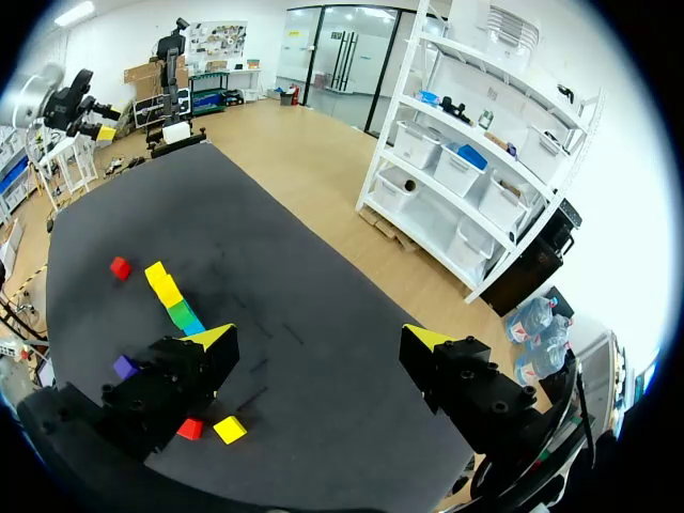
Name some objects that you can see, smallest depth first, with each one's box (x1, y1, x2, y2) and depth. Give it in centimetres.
1. yellow cube: [154, 275, 183, 309], 24.7 cm
2. yellow cube: [144, 262, 167, 290], 25.3 cm
3. green cube: [167, 299, 197, 330], 25.6 cm
4. white storage shelf: [400, 95, 554, 200], 87.3 cm
5. white plastic bin: [479, 169, 530, 233], 97.3 cm
6. white plastic bin: [434, 143, 485, 197], 108.6 cm
7. white storage shelf: [382, 149, 515, 250], 110.5 cm
8. white plastic bin: [394, 121, 445, 169], 117.2 cm
9. white plastic bin: [446, 217, 495, 269], 120.4 cm
10. white plastic bin: [373, 167, 419, 213], 142.1 cm
11. white storage shelf: [366, 195, 483, 290], 149.2 cm

